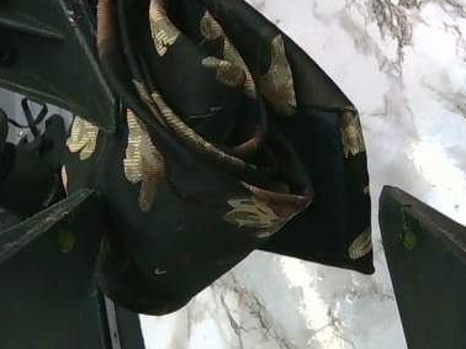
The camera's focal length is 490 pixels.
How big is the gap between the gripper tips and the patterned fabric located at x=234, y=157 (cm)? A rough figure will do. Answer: 2 centimetres.
